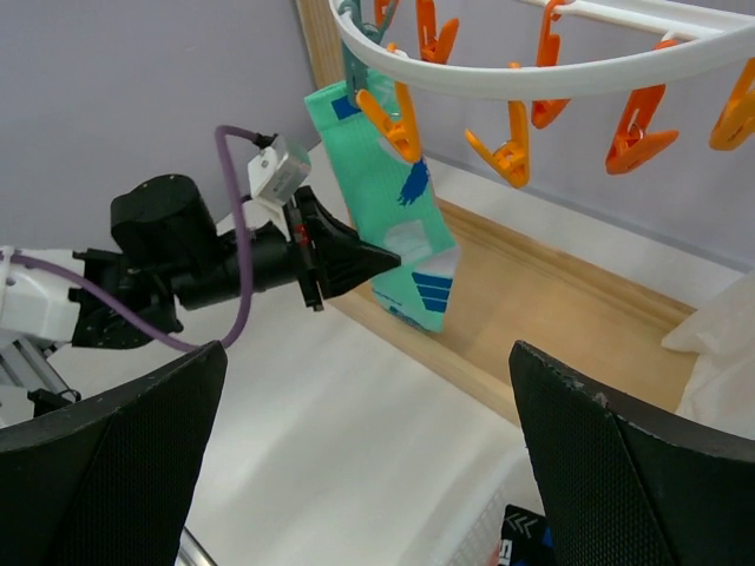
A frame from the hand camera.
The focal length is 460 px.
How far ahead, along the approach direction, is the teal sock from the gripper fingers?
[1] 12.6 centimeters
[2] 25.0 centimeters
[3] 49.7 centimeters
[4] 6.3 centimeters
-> [2]
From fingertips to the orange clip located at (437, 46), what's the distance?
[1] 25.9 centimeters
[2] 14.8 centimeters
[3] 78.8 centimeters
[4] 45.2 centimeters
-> [1]
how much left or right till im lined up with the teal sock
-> 1.6 centimeters right
